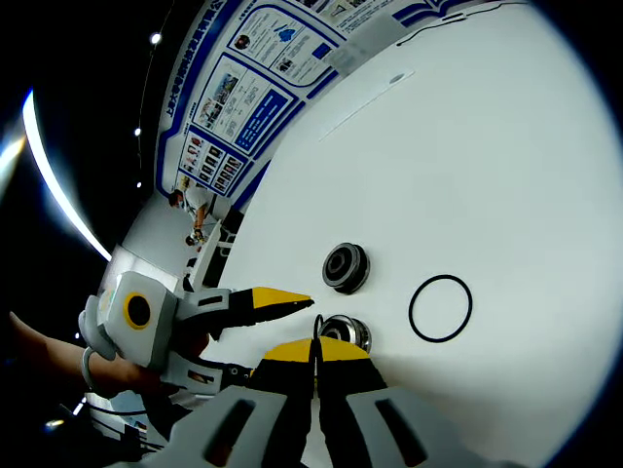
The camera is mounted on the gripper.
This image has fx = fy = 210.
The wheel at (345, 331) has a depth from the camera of 132 millimetres.
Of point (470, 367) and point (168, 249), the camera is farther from point (168, 249).
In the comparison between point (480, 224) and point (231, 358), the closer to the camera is point (480, 224).
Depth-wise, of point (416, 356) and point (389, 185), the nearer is point (416, 356).
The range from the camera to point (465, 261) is 105 millimetres.
